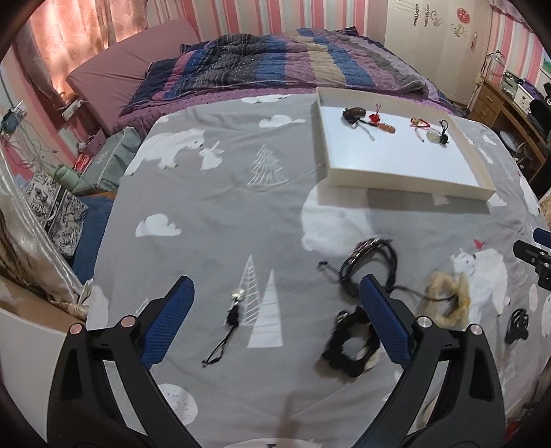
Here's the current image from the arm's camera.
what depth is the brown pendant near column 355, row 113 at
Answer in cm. 34.9cm.
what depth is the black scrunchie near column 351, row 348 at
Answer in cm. 17.3cm.
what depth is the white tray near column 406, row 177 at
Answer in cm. 23.5cm.
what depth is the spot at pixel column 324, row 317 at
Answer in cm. 19.3cm.
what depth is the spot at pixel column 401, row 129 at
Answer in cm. 33.6cm.
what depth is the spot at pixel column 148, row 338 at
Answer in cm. 6.1cm.
